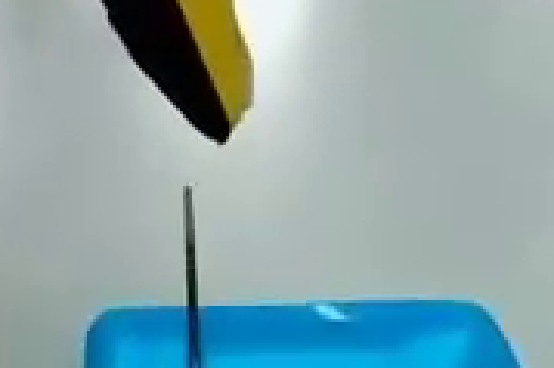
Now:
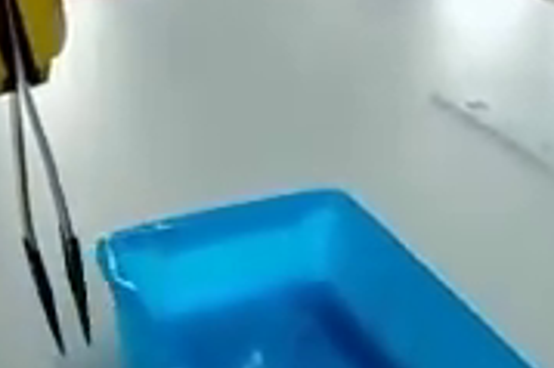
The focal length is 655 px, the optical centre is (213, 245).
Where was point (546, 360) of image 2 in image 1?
out of view
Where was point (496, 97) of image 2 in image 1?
out of view
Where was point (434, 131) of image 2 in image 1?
out of view
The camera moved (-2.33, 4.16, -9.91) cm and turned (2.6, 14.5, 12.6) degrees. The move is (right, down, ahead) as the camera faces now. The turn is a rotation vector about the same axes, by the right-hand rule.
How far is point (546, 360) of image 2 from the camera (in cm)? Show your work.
In image 1: out of view, so can't triangulate
Estimated depth: about 28.9 cm
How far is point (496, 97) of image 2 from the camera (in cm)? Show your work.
In image 1: out of view, so can't triangulate
Estimated depth: about 57.1 cm
